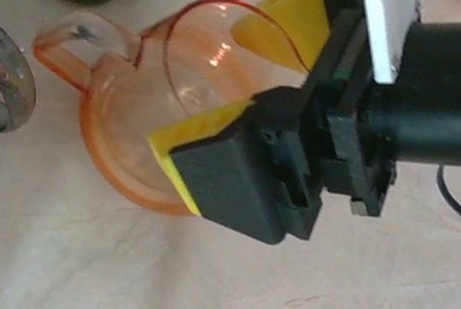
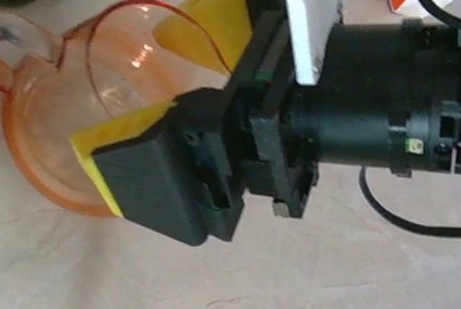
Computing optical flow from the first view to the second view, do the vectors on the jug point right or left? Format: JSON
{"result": "left"}
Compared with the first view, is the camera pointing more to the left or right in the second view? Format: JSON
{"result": "right"}
